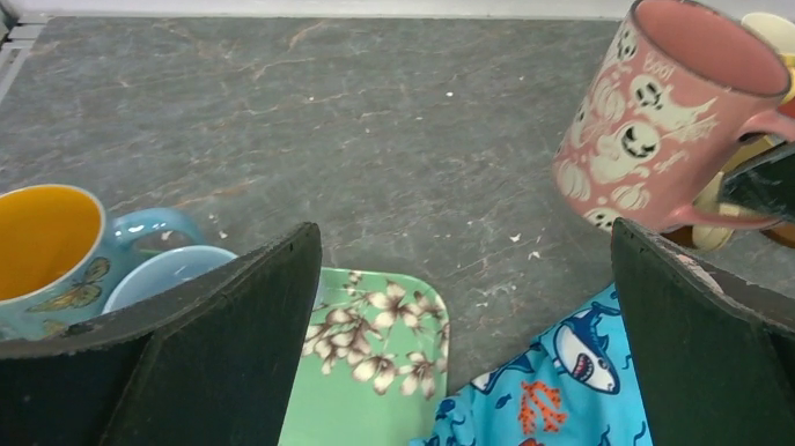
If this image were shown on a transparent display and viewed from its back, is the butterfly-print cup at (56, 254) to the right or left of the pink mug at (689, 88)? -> Right.
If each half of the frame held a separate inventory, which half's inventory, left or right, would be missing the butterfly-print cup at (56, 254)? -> Right.
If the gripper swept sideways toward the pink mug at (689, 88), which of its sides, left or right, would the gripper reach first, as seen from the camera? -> Left.
